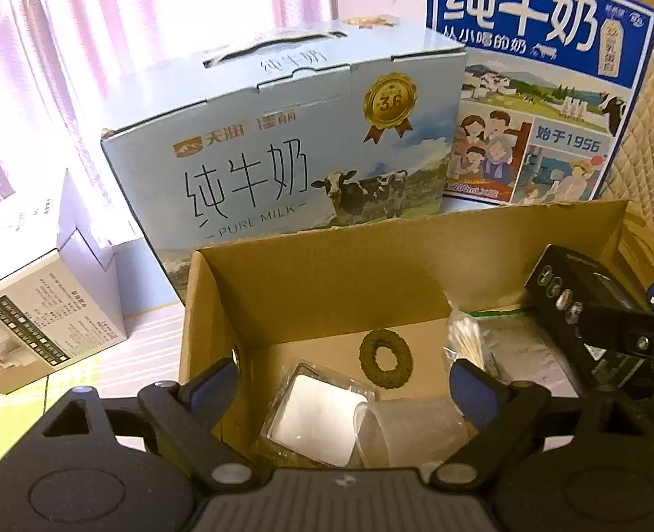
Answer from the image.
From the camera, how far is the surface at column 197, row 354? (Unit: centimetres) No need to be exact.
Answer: 19 cm.
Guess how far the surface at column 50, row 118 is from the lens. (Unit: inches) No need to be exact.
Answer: I'd say 35 in.
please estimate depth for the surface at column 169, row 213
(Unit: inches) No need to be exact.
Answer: I'd estimate 10 in.
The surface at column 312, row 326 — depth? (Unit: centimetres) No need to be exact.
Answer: It's roughly 30 cm from the lens.
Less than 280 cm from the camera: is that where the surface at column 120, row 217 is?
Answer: Yes.
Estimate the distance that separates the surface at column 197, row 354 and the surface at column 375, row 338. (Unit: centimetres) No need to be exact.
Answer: Best guess: 16 cm.
